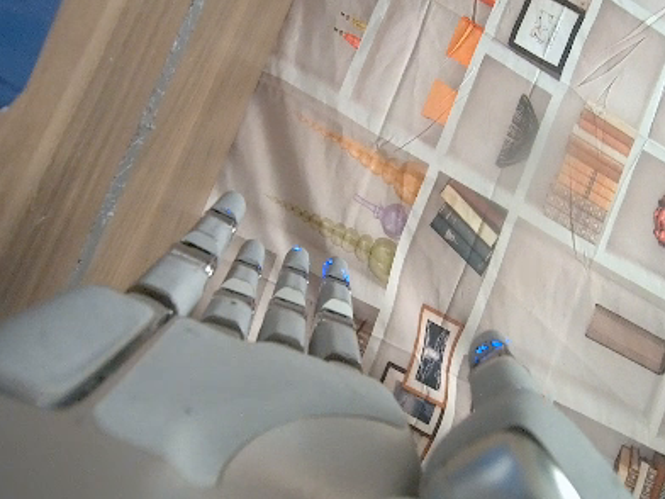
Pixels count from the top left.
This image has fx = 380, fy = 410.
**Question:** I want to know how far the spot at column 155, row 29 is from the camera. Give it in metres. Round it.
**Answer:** 0.23 m

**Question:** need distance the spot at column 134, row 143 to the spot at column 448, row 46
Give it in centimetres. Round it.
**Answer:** 48 cm

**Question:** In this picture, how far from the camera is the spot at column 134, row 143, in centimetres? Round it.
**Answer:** 25 cm

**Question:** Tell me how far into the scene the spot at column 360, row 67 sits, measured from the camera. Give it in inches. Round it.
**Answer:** 21 in

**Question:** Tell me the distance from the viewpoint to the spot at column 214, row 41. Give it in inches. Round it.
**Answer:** 13 in

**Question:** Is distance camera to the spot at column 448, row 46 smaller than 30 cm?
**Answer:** no

